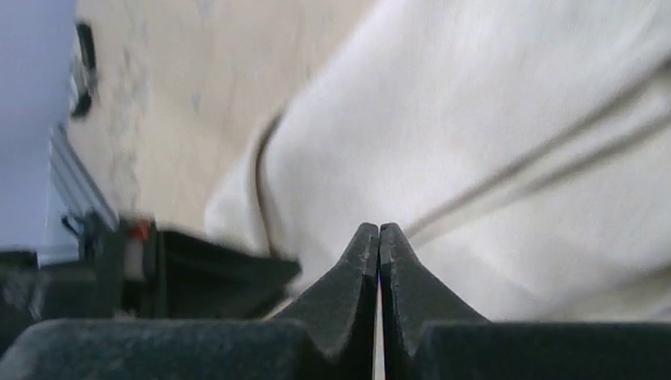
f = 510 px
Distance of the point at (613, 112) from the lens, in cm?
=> 15.5 centimetres.
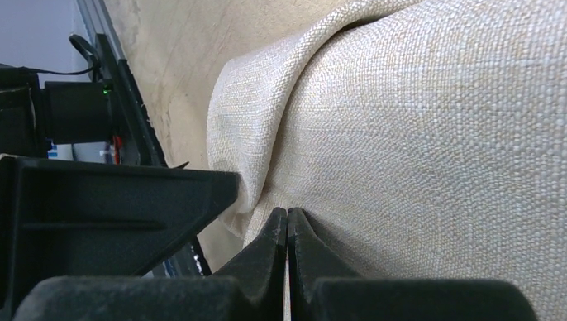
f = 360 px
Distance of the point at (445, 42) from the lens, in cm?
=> 7.5 centimetres.
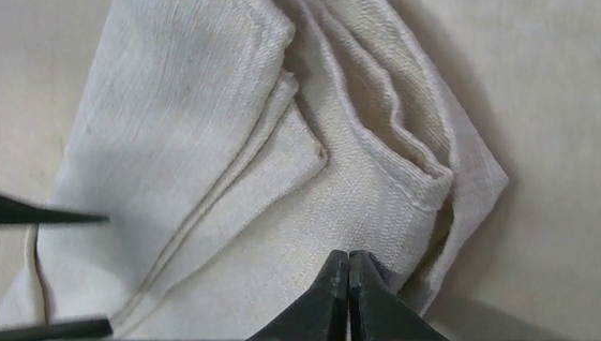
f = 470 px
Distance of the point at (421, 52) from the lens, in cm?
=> 12.3 centimetres.
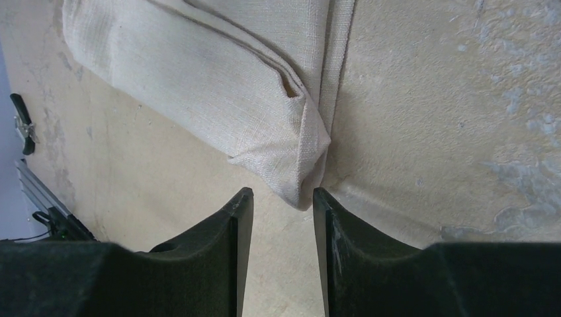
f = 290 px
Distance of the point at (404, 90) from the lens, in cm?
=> 13.3 centimetres.
